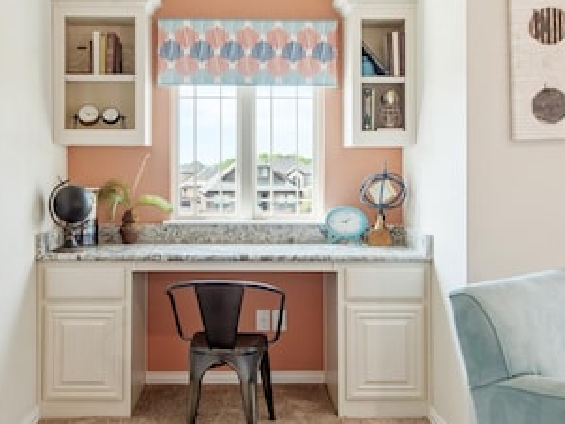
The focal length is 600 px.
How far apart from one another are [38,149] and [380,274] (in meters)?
1.81

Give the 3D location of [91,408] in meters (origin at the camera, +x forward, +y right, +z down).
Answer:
(2.98, -0.95, 0.95)

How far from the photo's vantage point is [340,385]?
3043mm

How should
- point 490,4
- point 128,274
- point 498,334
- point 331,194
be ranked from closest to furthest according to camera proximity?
point 498,334
point 490,4
point 128,274
point 331,194

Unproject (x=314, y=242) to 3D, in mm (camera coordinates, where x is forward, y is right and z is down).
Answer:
(3479, 176, 168)

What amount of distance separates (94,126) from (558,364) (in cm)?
250

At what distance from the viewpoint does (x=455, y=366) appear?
2744 mm

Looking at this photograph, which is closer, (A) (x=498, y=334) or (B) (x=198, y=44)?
(A) (x=498, y=334)

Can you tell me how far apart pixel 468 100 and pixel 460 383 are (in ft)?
3.94

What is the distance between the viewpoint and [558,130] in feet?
8.24

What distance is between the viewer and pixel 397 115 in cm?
334

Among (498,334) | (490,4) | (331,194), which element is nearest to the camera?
(498,334)

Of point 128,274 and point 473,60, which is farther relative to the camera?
point 128,274

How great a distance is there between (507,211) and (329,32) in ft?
4.91

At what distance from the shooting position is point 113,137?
3.21 m

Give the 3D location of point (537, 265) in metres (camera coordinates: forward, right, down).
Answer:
(2.57, 1.05, 0.21)

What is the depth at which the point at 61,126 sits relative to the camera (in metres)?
3.15

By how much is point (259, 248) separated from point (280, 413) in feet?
2.71

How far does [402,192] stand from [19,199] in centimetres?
201

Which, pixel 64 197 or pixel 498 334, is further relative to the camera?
pixel 64 197

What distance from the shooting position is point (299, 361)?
11.9 feet

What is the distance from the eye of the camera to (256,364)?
2.70 meters

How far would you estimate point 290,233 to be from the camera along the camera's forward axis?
137 inches
